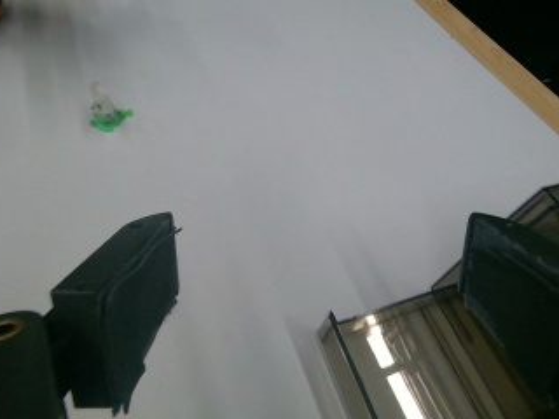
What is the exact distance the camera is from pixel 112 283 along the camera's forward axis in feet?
0.218

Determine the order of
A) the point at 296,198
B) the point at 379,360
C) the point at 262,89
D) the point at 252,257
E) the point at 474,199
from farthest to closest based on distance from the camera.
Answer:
the point at 262,89 > the point at 474,199 > the point at 296,198 > the point at 252,257 > the point at 379,360

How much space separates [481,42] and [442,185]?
269 millimetres

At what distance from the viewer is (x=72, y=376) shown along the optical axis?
0.065 metres

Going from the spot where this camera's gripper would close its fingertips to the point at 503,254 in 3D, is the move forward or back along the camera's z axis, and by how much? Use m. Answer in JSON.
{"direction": "back", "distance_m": 0.035}

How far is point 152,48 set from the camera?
34.3 centimetres

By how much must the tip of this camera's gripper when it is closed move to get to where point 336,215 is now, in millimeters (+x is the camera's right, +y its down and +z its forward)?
(28, -4, 149)

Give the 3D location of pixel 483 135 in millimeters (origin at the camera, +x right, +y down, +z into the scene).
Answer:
(185, -68, 340)

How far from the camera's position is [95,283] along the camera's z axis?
0.215ft

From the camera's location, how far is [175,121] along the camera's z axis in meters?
0.292

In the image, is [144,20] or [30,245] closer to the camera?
[30,245]

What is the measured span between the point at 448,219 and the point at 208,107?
0.204 metres

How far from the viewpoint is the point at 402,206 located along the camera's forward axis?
27.4 cm

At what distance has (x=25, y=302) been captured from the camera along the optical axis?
0.645 ft

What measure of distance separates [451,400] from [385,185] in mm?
148

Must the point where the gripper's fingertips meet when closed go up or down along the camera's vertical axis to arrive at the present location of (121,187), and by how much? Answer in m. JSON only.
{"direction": "up", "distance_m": 0.023}

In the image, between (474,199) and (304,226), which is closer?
(304,226)

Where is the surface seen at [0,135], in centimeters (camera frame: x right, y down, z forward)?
(-18.9, -5.0, 25.9)

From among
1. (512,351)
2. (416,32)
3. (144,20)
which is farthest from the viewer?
(416,32)

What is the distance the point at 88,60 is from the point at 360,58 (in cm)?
25.5

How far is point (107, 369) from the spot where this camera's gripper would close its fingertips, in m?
0.065

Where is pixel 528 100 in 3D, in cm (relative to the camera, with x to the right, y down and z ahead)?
(26.0, -11.4, 38.9)

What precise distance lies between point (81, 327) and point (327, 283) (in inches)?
7.04

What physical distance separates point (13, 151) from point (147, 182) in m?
0.091

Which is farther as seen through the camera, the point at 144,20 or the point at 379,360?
the point at 144,20

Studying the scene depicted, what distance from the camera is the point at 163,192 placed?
251mm

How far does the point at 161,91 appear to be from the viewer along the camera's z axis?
310 mm
